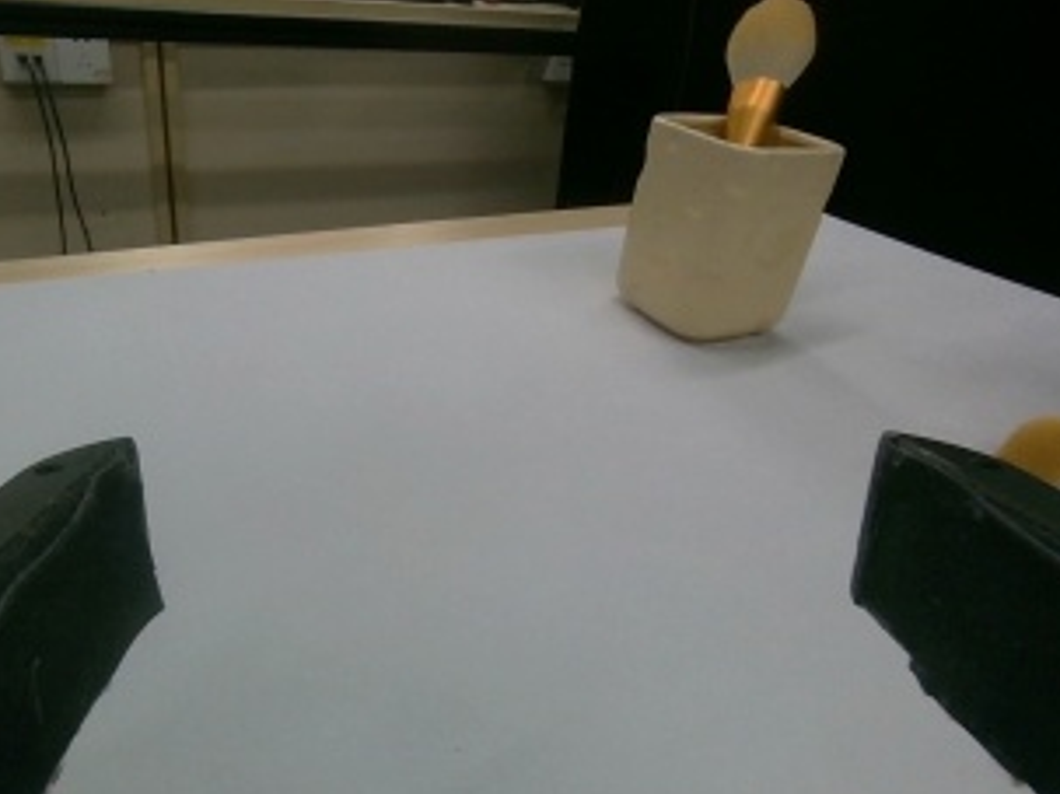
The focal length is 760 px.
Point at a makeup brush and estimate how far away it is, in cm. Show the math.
Position in the image: (774, 36)
Endpoints: (728, 69), (798, 72)
Apparent span = √((798 − 728)² + (72 − 69)²) = 70 px
Real span ≈ 3.5 cm
Depth = focal length × real span / apparent span = 760 × 3.5 / 70 = 38.0 cm
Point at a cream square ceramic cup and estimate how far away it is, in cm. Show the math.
Position in the image: (729, 197)
Endpoints: (698, 337), (745, 147)
Apparent span = √((745 − 698)² + (337 − 147)²) = 196 px
Real span ≈ 10.2 cm
Depth = focal length × real span / apparent span = 760 × 10.2 / 196 = 39.6 cm
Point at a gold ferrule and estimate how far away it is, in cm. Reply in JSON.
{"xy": [753, 106], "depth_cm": 40.0}
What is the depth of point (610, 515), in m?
0.29
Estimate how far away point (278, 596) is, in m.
0.24
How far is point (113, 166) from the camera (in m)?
1.40
